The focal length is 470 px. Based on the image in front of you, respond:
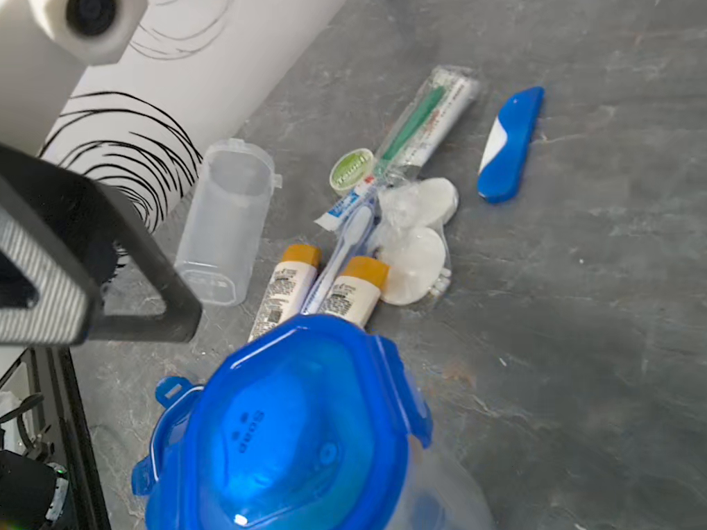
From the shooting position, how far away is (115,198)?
18.4 cm

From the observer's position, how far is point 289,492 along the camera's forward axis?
13.1 cm

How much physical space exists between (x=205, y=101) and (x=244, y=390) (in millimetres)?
611

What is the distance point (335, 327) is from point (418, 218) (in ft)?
0.714

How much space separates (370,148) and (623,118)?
20.2 cm

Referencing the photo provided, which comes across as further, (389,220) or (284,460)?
(389,220)

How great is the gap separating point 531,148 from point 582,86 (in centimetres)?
5.5

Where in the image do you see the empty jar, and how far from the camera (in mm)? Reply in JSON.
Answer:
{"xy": [225, 223], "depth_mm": 439}

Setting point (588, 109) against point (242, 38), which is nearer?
point (588, 109)

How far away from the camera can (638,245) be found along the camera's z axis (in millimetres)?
288

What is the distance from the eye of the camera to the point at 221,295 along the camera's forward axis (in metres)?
0.420

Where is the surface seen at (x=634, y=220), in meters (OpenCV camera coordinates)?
(0.155, -0.021, 0.298)

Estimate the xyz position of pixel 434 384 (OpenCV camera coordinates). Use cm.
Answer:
(4.7, 7.0, 29.5)

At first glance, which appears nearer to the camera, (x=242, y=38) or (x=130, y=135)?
(x=130, y=135)

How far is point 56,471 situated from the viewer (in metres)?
0.395

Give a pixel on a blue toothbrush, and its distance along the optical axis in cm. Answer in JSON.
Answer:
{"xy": [510, 145], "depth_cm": 36.9}

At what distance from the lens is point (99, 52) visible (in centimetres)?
16.4

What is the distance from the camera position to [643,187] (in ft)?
1.010

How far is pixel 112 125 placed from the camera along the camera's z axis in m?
0.611
